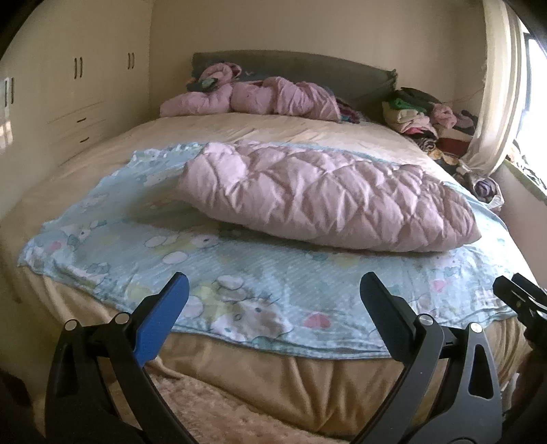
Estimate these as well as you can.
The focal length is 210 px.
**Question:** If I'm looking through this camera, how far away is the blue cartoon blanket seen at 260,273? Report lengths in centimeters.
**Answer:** About 26.7 centimeters

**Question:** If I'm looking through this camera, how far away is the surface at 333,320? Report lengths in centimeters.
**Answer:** About 22.1 centimeters

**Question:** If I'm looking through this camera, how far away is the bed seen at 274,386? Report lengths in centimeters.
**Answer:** About 15.8 centimeters

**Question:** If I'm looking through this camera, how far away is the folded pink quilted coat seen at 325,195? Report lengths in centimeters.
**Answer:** About 28.3 centimeters

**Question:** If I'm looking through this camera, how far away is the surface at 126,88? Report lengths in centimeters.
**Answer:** About 163.3 centimeters

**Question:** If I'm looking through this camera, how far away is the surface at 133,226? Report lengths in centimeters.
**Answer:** About 31.4 centimeters

